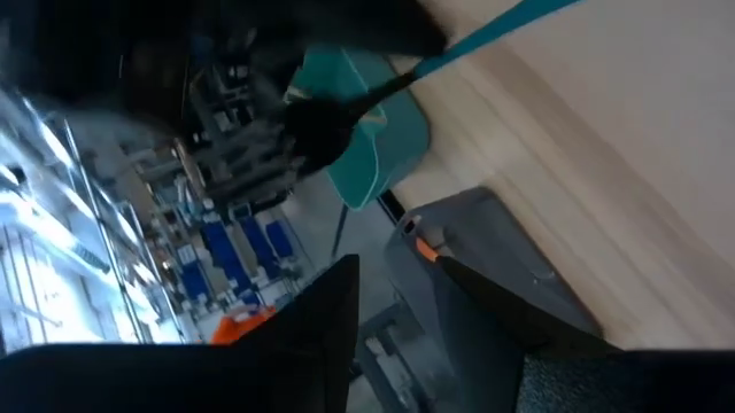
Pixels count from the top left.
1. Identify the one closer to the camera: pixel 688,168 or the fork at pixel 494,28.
fork at pixel 494,28
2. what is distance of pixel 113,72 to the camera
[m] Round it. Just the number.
0.12
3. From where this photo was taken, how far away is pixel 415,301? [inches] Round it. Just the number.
17
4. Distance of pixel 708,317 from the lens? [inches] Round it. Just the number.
9
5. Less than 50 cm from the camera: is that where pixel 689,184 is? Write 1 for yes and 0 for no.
1
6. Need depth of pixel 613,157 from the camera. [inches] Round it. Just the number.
9
